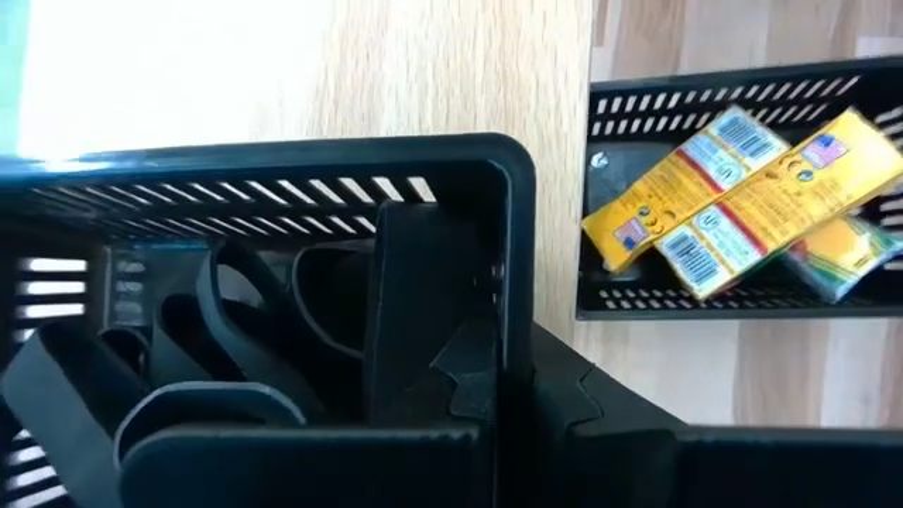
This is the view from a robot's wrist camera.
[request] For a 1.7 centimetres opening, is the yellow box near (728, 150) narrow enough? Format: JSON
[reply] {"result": false}
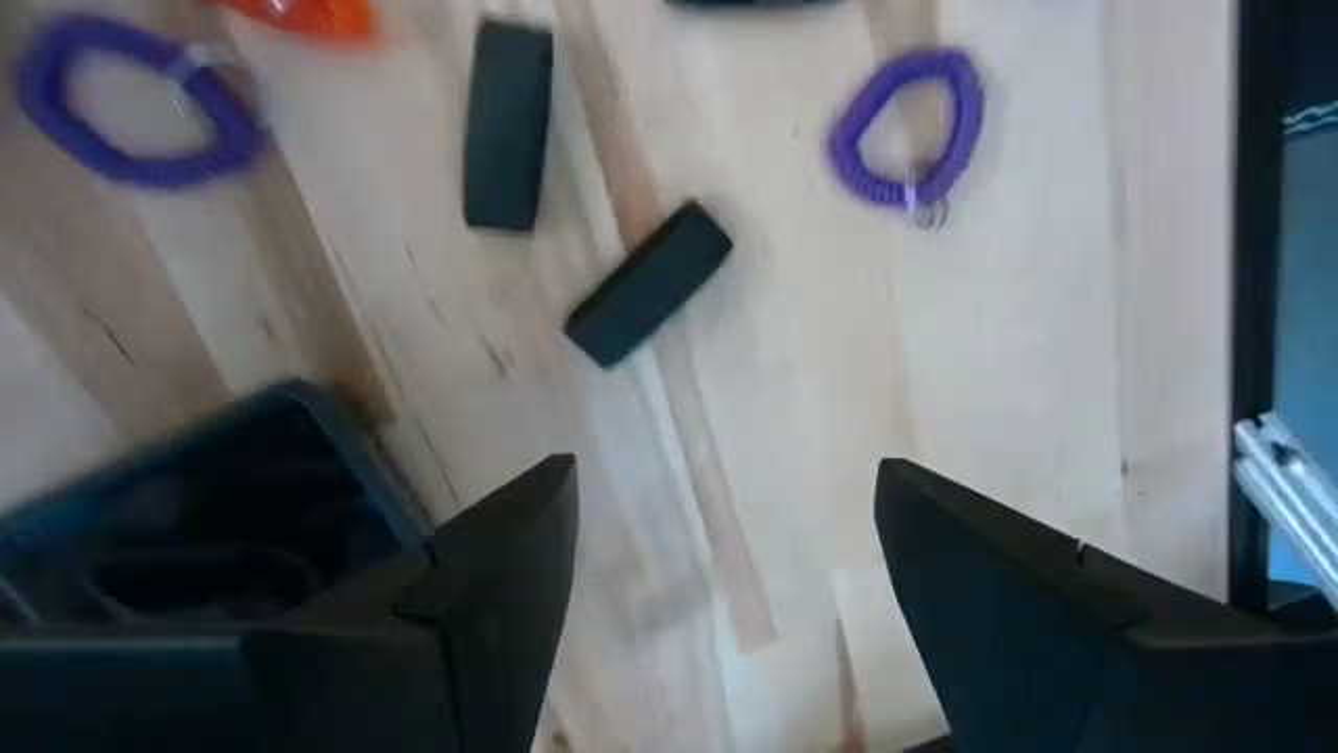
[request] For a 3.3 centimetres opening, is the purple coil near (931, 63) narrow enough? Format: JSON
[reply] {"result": false}
